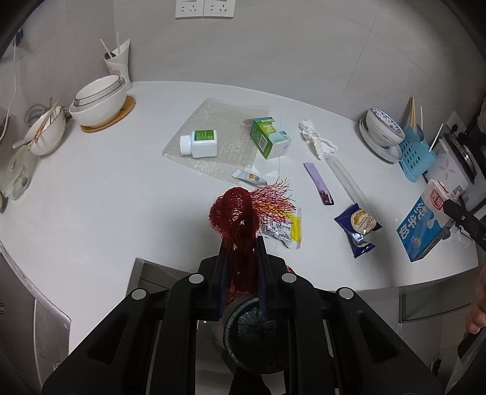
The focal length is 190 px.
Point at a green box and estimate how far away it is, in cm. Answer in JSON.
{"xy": [269, 136], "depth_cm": 33.5}
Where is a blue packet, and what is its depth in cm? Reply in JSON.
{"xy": [358, 224], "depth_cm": 28.2}
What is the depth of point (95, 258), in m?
0.222
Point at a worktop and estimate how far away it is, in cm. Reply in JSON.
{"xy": [106, 212], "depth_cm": 26.4}
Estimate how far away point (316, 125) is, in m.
0.473
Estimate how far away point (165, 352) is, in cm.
3.7
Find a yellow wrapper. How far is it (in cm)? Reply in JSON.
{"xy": [289, 230], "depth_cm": 27.2}
